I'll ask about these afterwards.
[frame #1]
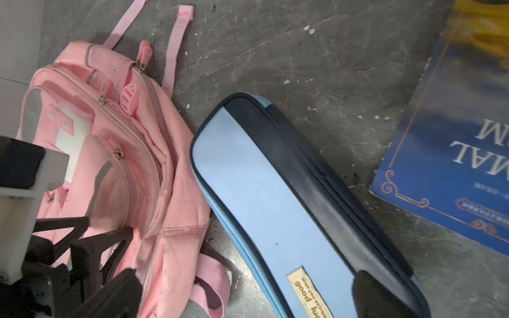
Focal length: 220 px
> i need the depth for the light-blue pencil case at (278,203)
8 inches
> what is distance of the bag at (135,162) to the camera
10 inches
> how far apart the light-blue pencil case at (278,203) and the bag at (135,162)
7 inches
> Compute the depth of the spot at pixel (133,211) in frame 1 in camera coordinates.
10 inches
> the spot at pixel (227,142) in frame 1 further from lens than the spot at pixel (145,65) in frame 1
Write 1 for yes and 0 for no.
0
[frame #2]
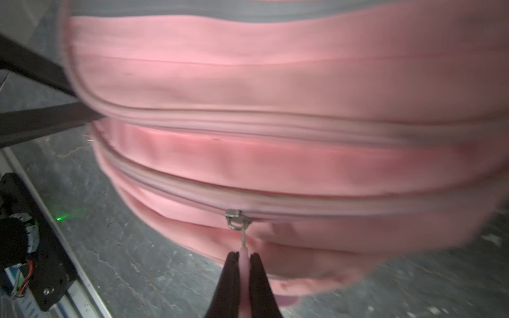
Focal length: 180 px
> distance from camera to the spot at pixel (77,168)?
10 inches
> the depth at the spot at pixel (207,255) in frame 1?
11 inches
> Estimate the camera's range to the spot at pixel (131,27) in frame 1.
14 inches
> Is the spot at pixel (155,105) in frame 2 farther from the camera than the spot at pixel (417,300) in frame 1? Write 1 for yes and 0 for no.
0
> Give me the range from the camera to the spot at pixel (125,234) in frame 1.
9 inches
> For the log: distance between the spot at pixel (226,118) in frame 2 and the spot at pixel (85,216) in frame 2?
11 inches
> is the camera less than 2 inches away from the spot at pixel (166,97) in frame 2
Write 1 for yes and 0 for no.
0
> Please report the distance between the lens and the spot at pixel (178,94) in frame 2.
3 inches
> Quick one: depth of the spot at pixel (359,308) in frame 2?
7 inches
